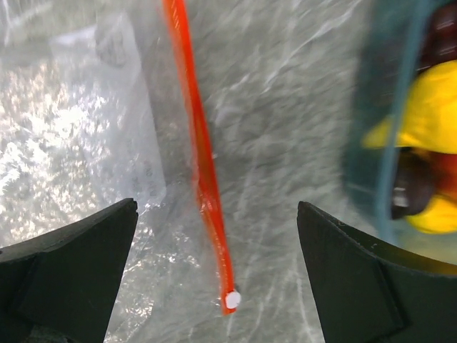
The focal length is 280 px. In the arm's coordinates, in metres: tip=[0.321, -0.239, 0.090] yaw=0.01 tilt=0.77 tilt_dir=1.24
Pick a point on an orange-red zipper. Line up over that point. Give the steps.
Orange-red zipper: pixel (208, 198)
Spot straight below the gripper: (190, 179)
Error right in the image ≈ 0.016 m
Error up in the image ≈ -0.016 m
Image right, in the arm's axes = (cos(yaw), sin(yaw)) = (cos(0.01), sin(0.01)) = (1.000, 0.010)
Image up, in the arm's axes = (-sin(yaw), cos(yaw)) = (-0.010, 1.000)
Move = error right · image right + error up · image up = 0.016 · (1.000, 0.010) + (-0.016) · (-0.010, 1.000) = (0.016, -0.016) m
Target = tip + move = (0.321, -0.239) + (0.016, -0.016) = (0.337, -0.255) m
Length of the move = √(0.016² + (-0.016)²) = 0.023 m
Lined up to begin with (within 0.02 m)? 0.023 ≥ 0.02, so no
